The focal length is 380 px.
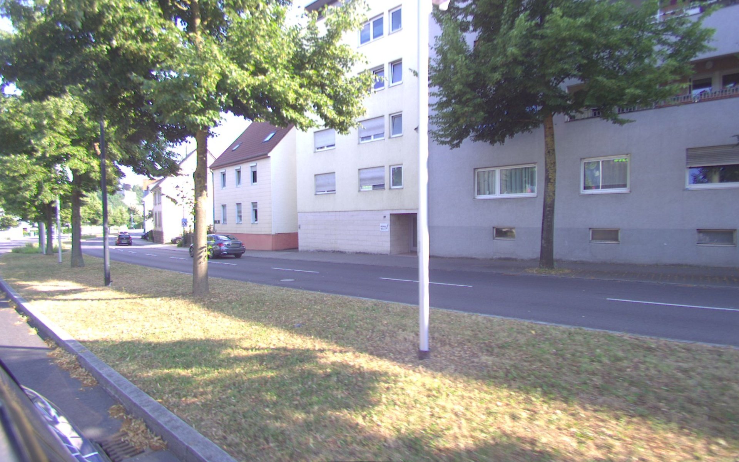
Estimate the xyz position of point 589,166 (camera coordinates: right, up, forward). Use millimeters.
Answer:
(8572, 2319, 14617)

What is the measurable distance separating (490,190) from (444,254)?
358 centimetres

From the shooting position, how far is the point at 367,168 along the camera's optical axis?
70.1 feet

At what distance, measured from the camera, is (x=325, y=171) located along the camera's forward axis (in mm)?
23627

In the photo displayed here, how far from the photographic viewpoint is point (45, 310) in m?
7.07

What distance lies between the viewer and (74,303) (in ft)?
25.6

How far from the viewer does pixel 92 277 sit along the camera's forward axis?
1298 cm

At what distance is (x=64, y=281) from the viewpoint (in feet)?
39.7

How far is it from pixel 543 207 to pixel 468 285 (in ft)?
22.7

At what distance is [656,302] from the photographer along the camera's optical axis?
7558mm

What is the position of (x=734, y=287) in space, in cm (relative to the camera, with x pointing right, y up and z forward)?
(910, -137, 943)

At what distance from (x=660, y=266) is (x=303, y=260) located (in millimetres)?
15344

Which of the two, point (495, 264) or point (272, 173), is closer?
point (495, 264)

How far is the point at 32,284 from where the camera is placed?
37.2 ft

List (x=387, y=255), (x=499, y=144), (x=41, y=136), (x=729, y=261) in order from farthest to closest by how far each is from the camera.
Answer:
(x=387, y=255) > (x=499, y=144) > (x=41, y=136) > (x=729, y=261)

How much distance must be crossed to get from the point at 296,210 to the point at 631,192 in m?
21.3

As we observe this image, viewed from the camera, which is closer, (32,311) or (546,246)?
(32,311)

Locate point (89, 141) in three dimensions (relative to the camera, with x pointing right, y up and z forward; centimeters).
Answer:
(-934, 290, 1307)

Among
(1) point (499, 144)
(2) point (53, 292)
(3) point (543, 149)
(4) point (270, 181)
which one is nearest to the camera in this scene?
(2) point (53, 292)

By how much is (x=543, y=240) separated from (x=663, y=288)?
4068 mm

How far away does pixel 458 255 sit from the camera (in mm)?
17796

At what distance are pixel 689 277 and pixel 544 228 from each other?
5.26 meters

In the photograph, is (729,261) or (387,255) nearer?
(729,261)
